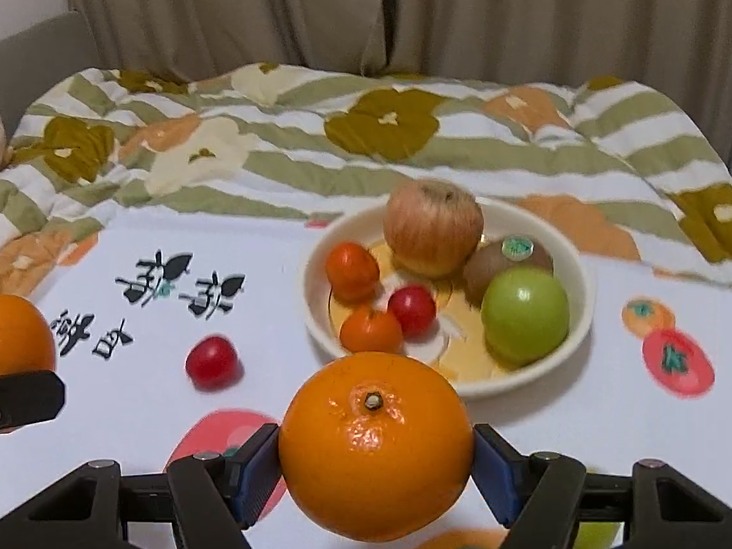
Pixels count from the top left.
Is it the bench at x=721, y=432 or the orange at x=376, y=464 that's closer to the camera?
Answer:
the orange
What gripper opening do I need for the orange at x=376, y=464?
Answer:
~2.0 inches
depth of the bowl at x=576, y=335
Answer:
~10.4 inches
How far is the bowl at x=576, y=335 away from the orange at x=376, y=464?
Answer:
~7.7 inches
